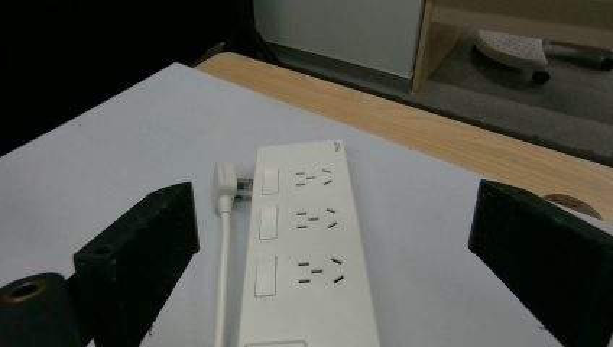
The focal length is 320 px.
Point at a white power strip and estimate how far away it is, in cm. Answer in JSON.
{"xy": [307, 302], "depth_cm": 20.2}
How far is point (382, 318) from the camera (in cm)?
21.4
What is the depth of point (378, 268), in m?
0.240
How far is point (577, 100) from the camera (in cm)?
130.6
